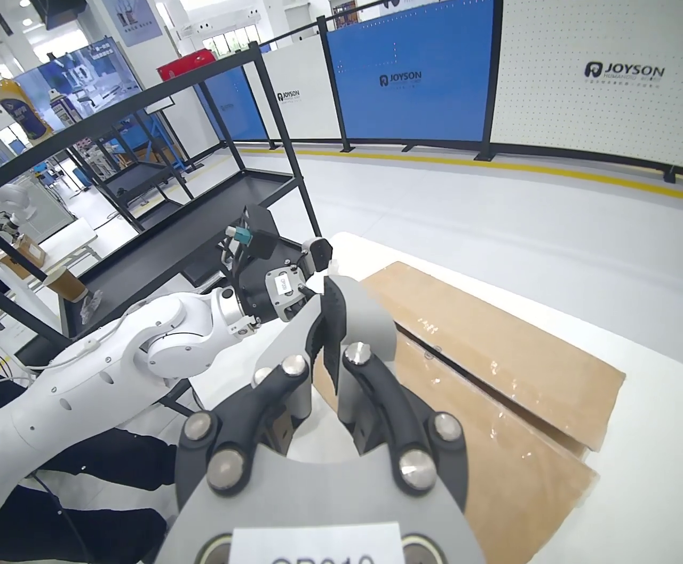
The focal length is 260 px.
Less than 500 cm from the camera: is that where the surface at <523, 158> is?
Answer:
yes
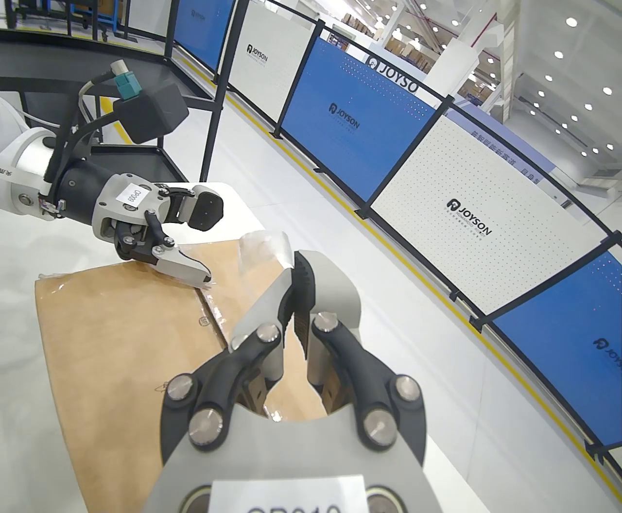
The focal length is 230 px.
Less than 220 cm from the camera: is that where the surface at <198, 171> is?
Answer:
yes
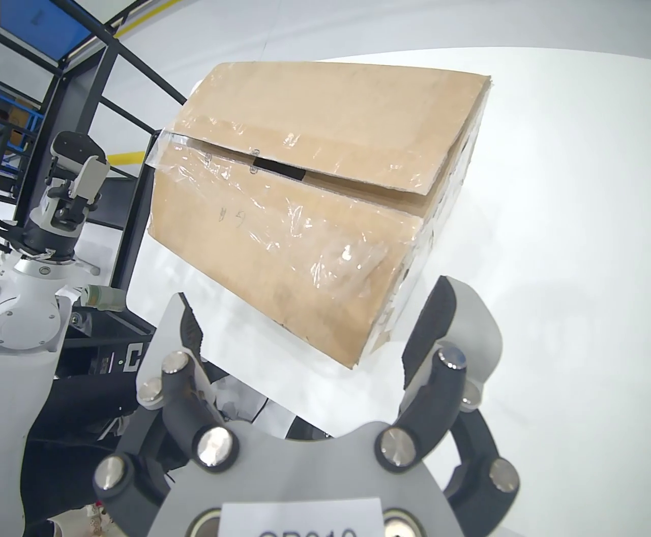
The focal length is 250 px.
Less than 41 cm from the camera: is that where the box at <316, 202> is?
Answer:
yes
